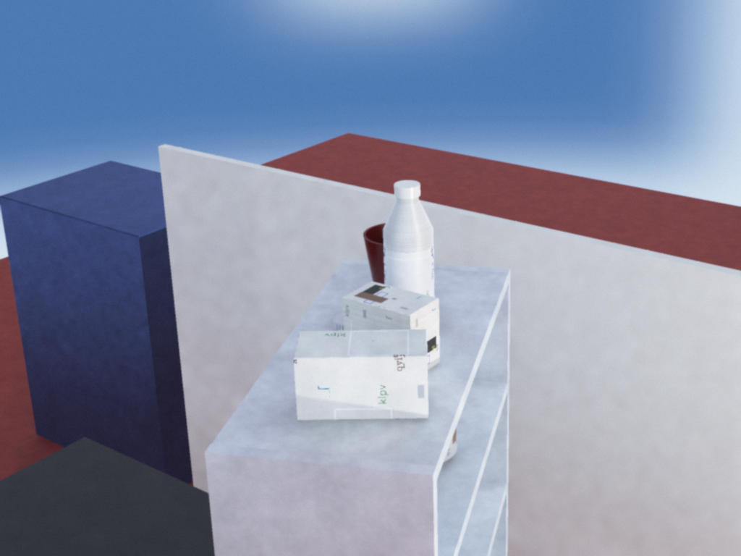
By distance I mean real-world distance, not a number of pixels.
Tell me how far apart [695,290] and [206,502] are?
1.028m

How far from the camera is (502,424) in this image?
1.707 meters

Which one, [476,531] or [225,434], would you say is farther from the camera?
[476,531]

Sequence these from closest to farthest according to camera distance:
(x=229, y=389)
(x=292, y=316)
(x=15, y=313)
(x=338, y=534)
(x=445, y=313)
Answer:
1. (x=338, y=534)
2. (x=445, y=313)
3. (x=292, y=316)
4. (x=229, y=389)
5. (x=15, y=313)

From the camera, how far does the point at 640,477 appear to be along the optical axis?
2.078m

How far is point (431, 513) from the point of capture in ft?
3.855

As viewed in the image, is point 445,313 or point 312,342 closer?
point 312,342

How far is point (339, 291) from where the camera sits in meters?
1.581

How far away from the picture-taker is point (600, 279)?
1.999 metres

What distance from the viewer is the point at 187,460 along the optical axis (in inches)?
151.39

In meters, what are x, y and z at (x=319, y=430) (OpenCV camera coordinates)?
(-0.052, 0.156, 1.246)

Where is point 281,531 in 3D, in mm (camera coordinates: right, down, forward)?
(-90, 256, 1227)

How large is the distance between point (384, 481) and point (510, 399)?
1.060 m

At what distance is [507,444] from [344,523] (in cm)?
56.5

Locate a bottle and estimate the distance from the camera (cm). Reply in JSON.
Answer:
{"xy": [409, 242], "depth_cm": 139.7}

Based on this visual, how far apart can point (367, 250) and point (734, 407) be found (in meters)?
0.735

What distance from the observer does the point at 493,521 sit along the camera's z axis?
5.433 feet

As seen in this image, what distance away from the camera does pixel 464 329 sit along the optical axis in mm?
1459
